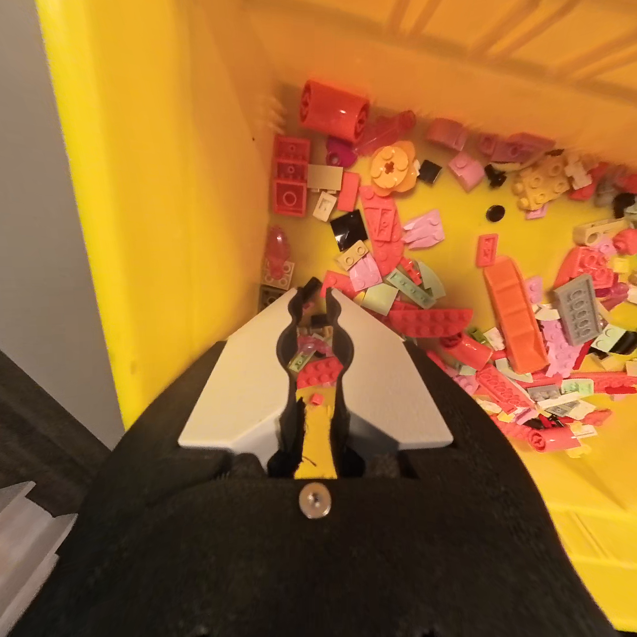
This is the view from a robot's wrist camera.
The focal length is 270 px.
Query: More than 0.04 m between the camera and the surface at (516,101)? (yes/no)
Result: yes
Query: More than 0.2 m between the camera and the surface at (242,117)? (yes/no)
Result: no
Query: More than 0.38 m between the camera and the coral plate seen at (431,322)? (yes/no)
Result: no
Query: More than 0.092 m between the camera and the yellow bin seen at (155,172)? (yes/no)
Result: no
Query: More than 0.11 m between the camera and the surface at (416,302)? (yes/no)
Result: yes
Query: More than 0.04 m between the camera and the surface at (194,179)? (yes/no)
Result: yes
